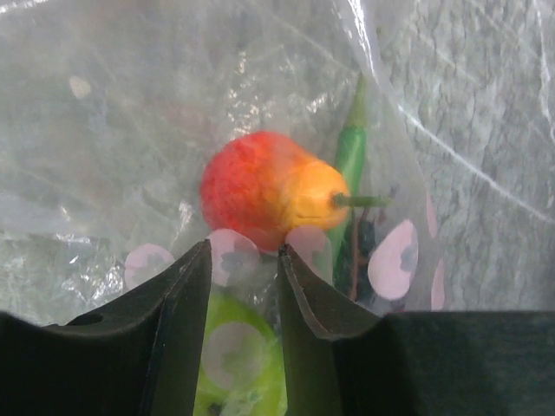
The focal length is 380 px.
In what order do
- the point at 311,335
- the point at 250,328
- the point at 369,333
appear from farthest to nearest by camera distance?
1. the point at 250,328
2. the point at 311,335
3. the point at 369,333

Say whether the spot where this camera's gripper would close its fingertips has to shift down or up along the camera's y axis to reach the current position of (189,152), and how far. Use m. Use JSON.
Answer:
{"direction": "up", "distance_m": 0.047}

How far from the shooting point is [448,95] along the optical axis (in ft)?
0.76

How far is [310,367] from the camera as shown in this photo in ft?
0.22

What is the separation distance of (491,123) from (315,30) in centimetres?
13.4

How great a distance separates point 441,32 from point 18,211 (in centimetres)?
24.7

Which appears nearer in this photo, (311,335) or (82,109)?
(311,335)

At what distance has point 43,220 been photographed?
177mm

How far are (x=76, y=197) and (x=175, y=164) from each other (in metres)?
0.05

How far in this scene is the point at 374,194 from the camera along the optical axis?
233 mm

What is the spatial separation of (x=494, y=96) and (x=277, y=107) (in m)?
0.14

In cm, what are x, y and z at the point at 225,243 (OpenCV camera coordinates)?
(-2.2, 1.5, 15.2)

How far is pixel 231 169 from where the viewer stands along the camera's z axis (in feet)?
0.51

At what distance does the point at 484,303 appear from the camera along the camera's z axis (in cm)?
28.6

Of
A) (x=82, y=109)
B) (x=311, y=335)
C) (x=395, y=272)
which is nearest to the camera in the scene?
(x=311, y=335)

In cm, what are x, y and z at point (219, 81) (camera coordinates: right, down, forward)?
(-2.9, -6.4, 18.8)

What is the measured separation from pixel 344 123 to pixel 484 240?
14.0cm

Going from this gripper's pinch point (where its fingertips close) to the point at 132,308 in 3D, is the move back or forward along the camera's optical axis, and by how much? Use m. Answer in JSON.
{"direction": "back", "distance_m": 0.067}

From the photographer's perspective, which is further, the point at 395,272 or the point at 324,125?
the point at 324,125

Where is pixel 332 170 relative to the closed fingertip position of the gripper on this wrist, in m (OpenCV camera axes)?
(0.036, -0.033, 0.006)

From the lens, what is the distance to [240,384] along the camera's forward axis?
0.482ft

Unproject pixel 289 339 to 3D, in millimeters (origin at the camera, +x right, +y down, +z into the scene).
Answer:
(3, 36, 104)

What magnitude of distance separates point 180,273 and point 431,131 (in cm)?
18.8

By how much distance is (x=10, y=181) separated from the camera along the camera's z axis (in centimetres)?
16.9

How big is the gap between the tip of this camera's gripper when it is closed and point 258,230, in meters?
0.01

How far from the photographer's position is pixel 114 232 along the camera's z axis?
0.19 meters

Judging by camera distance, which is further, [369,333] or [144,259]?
[144,259]
